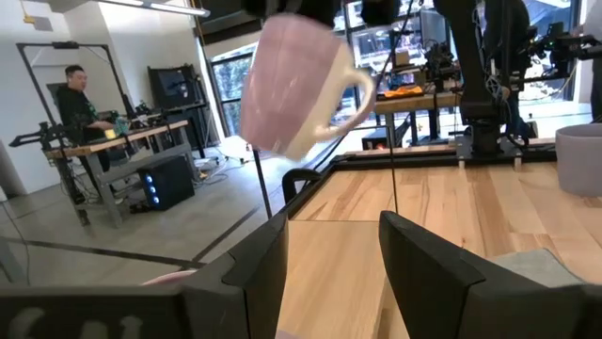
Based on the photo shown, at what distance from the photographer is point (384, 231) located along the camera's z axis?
0.328 feet

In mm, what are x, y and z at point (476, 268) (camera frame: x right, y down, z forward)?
(37, 20, 64)

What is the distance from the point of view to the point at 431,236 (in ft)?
0.270

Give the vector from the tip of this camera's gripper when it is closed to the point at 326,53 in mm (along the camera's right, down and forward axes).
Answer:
(6, -100, 97)

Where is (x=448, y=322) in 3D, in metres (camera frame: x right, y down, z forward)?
(0.031, 0.032, 0.064)

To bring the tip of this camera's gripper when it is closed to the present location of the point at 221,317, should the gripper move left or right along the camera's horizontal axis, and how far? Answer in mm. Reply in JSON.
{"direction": "left", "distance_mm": 22}

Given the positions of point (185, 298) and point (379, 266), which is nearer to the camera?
point (185, 298)

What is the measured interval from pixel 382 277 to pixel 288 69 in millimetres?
255

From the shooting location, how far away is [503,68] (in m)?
0.580

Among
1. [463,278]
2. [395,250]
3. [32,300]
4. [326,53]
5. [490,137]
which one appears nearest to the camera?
[32,300]

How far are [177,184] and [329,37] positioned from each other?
2.963m

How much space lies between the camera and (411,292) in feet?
0.265

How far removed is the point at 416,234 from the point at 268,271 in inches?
1.64

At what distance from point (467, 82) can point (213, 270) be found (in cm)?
64.8

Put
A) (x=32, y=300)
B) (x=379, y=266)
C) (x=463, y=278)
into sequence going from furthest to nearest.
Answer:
(x=379, y=266) → (x=463, y=278) → (x=32, y=300)

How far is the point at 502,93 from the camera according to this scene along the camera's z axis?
1.867ft

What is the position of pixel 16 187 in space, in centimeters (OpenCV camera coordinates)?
(-348.7, 19.1, 366.3)

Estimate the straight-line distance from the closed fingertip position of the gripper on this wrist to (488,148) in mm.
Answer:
628

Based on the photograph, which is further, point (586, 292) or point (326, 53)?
point (326, 53)

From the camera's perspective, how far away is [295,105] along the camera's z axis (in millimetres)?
216

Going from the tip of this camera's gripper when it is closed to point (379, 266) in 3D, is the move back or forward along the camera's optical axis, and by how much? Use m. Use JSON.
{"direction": "forward", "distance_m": 0.255}

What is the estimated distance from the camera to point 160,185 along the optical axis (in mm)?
2734

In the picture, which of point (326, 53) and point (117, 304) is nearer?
point (117, 304)

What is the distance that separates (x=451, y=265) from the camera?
0.066 metres

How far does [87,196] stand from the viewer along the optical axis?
2.903m

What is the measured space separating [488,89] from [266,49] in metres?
0.524

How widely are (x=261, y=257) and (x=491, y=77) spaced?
0.646 m
